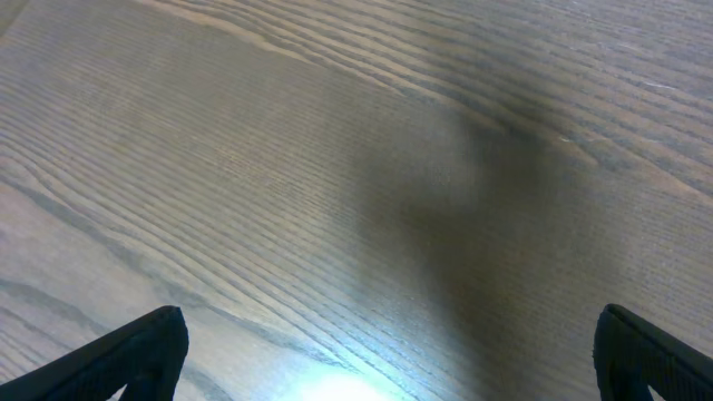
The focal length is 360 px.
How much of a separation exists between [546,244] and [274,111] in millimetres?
211

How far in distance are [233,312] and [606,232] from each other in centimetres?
24.4

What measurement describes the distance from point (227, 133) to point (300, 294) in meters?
0.135

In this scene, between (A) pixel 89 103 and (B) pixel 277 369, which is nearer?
(B) pixel 277 369

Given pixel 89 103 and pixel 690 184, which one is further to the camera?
pixel 89 103

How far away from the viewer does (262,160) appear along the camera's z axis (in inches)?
10.50

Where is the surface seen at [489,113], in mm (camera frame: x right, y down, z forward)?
(91, -62, 252)

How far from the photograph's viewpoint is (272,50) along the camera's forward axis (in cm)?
29.1

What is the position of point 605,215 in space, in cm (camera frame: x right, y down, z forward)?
(15.4, 0.9, 22.4)

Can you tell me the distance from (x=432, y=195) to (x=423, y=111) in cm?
6.2

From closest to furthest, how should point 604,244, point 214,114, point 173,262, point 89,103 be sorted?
point 604,244, point 173,262, point 214,114, point 89,103

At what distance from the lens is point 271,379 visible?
0.743 feet

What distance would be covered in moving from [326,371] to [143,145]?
22.2 centimetres

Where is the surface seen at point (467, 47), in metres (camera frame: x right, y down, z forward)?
(0.080, -0.114, 0.267)

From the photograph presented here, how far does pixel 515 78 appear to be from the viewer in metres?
0.256

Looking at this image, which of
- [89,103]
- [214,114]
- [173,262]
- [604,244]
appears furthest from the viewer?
[89,103]

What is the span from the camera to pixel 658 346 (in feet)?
0.217

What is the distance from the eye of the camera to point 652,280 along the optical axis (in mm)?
211

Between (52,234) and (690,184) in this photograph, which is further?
(52,234)

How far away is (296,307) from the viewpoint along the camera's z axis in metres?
0.236

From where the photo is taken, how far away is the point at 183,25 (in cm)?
31.2

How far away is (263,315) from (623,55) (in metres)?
0.304

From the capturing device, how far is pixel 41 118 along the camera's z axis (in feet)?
1.005
